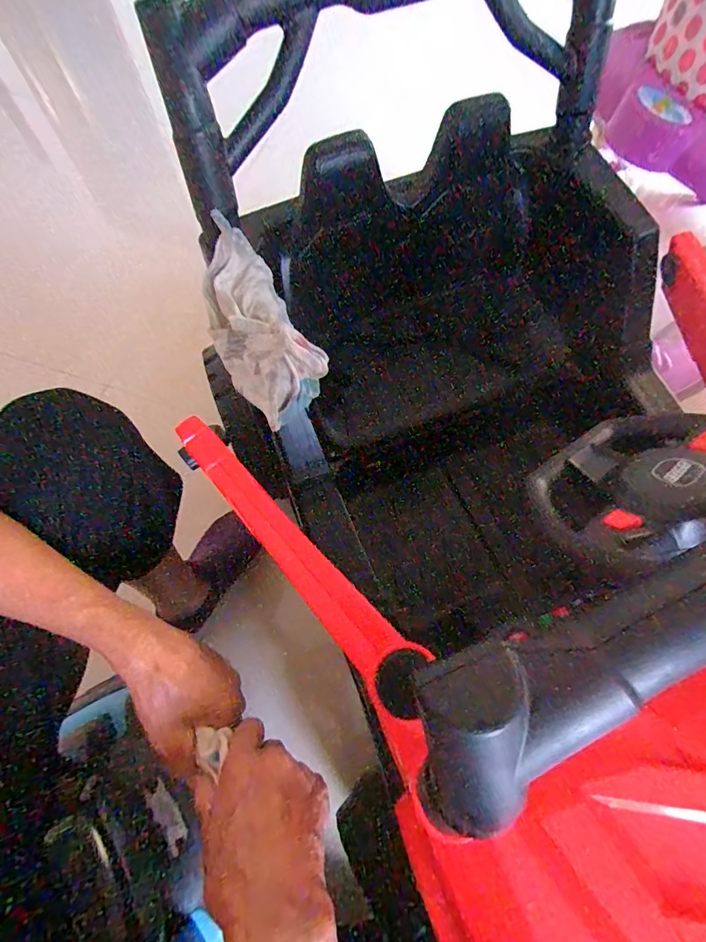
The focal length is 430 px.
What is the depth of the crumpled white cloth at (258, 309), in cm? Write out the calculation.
Endpoints: (211, 210), (322, 379)
Actual size: about 19.6 cm
Apparent size = sqrt((322 - 211)^2 + (379 - 210)^2) = 202 px
Distance from the camera = focal length * actual size / apparent size = 430 * 19.6 / 202 = 41.7 cm
